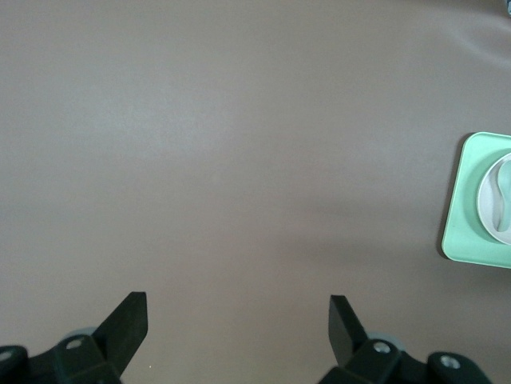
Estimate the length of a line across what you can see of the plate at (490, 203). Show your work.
Physical size ≈ 14.9 cm
Edges: (493, 163), (493, 237)
Size in the image = 237 − 163 = 74 px
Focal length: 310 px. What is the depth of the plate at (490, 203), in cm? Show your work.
Distance from the camera = focal length × physical size ÷ size in the image = 310 × 14.9 ÷ 74 = 62.4 cm
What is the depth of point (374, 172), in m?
0.625
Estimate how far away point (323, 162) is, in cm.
62.1
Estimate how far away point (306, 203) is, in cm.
62.9
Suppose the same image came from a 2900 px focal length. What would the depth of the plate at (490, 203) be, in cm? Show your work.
Distance from the camera = focal length × physical size ÷ size in the image = 2900 × 14.9 ÷ 74 = 583.9 cm
